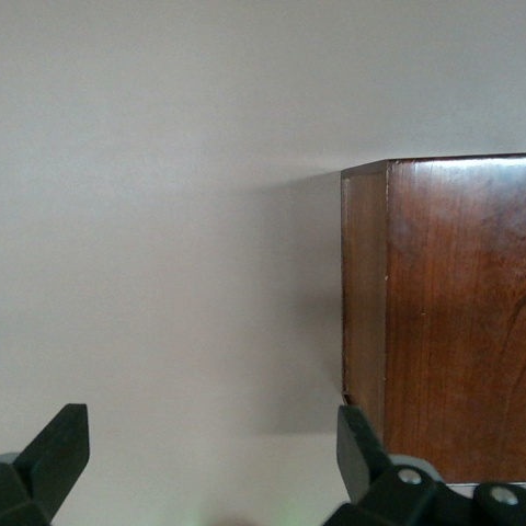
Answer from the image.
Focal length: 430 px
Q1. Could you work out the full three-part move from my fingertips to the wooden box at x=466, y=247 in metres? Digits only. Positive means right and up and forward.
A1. (+0.231, +0.060, +0.253)

